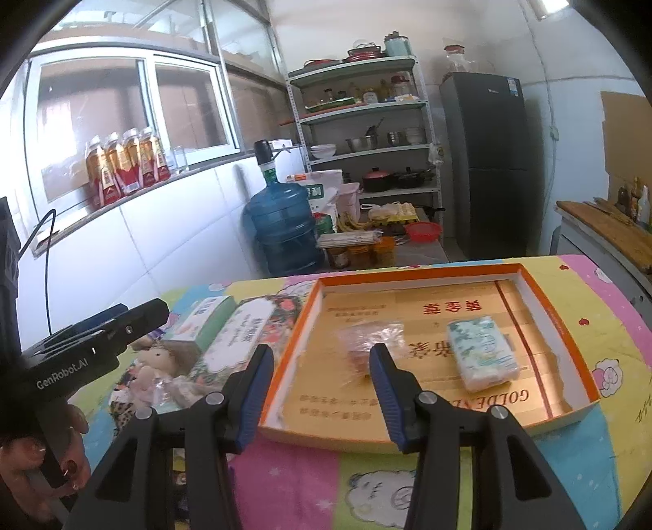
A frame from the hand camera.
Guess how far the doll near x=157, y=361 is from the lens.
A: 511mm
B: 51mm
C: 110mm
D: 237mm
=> D
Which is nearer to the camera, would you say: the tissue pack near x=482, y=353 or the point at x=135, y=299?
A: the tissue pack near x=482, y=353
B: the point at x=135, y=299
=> A
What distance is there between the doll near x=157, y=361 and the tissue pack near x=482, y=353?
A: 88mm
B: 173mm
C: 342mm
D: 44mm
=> C
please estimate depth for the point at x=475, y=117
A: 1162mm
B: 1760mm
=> A
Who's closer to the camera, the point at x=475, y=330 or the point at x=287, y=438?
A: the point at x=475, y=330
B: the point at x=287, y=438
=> B
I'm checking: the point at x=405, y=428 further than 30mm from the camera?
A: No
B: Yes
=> B
